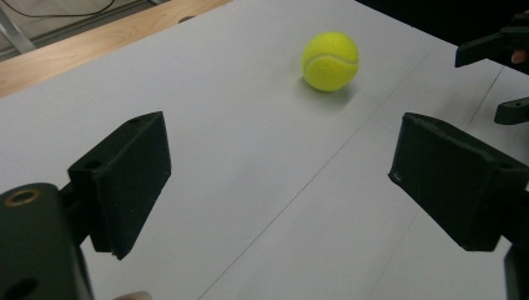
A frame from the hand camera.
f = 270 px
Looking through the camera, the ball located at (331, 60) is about 29 cm away.
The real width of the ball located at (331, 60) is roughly 6 cm.
